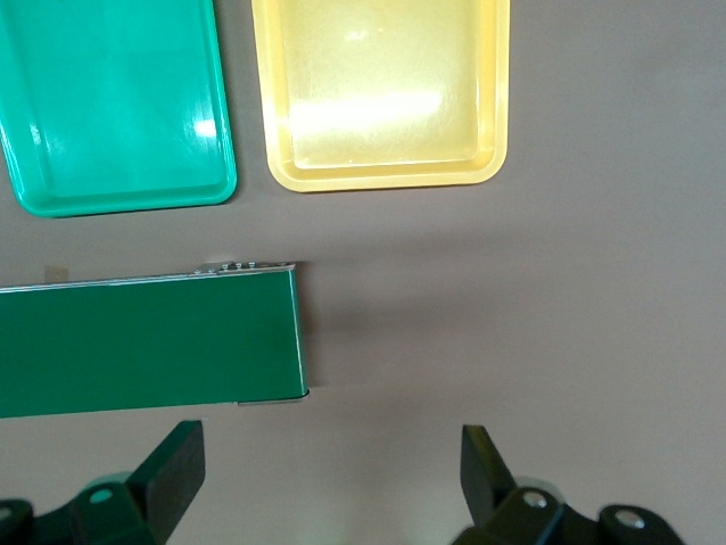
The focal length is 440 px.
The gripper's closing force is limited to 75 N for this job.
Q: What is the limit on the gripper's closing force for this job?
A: The closing force is limited to 75 N.
Q: Is the gap between the camera and the surface at [168, 233] smaller than 20 centimeters?
A: No.
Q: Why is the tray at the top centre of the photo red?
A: The tray at the top centre is not red; it is yellow.
Q: What is the distance between the camera and the yellow tray at [379, 91] in cm?
A: 49.6 centimeters.
Q: How far off is the dark-green conveyor belt at [148, 341] from whoever took this picture in cm?
A: 49.0 centimeters.
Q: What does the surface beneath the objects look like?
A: The surface is plain, smooth and greyish.
Q: Calculate the distance from the yellow tray at [379, 91] to the surface at [168, 233]. (in cm)
A: 30.1 centimeters.
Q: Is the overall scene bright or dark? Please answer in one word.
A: Bright
